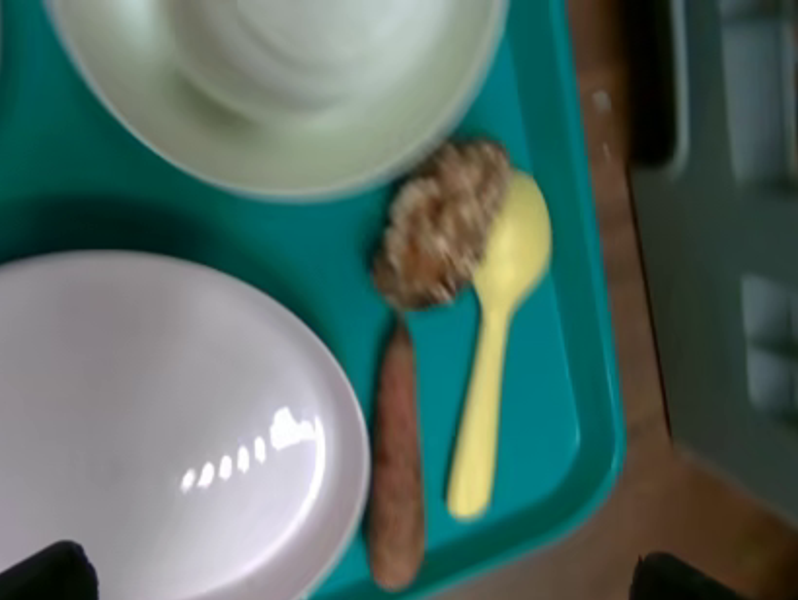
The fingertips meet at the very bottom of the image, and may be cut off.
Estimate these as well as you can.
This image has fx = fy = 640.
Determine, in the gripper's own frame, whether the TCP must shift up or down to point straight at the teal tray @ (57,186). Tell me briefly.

You'd move up.

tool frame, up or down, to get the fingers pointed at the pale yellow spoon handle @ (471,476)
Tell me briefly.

Move the gripper down.

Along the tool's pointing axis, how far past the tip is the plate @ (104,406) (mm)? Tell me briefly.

The plate @ (104,406): 135mm.

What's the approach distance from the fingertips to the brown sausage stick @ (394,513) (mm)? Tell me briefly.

141mm more.

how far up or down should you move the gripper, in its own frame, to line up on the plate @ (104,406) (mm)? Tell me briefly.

Go 52mm down.

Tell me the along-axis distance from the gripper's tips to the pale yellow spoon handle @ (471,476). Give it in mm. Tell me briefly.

167mm more.

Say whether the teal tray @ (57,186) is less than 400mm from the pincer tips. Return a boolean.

true

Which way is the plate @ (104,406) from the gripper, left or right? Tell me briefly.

Left!

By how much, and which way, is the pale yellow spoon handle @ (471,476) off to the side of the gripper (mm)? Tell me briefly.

Close to 51mm right.

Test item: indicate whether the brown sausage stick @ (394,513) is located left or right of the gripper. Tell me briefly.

Right!

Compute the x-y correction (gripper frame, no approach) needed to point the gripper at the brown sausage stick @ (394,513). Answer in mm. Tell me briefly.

You'd move 14mm right and 108mm down.

